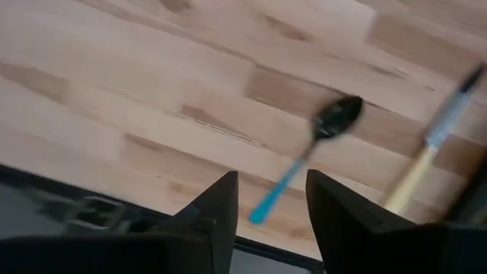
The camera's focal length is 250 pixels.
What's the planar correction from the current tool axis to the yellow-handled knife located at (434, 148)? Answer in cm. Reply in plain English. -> You'd move 21.5 centimeters right and 6.0 centimeters down.
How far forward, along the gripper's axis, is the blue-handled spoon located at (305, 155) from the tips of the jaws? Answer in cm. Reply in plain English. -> Close to 17.9 centimeters.
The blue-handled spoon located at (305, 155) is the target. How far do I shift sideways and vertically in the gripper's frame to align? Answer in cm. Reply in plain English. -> Go 6.0 centimeters right and 7.0 centimeters down.
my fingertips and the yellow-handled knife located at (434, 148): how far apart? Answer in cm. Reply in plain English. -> Distance is 28.5 centimeters.
